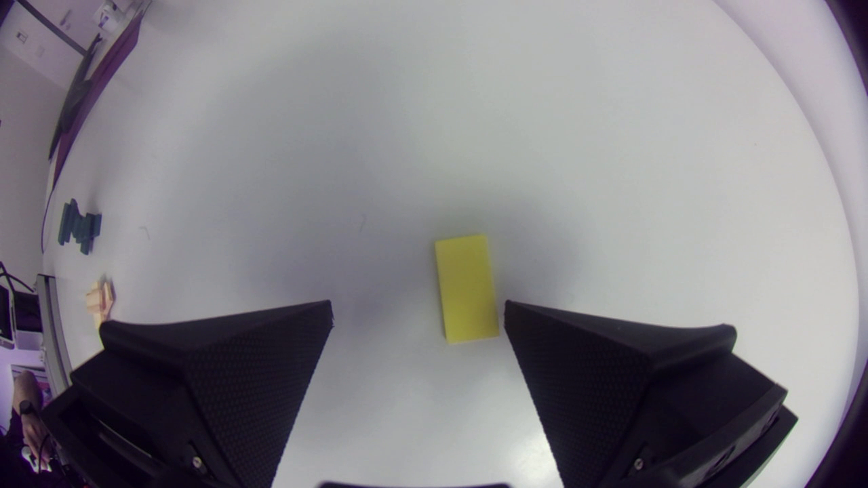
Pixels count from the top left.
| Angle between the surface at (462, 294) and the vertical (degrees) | 88 |
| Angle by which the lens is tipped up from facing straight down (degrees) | 10 |
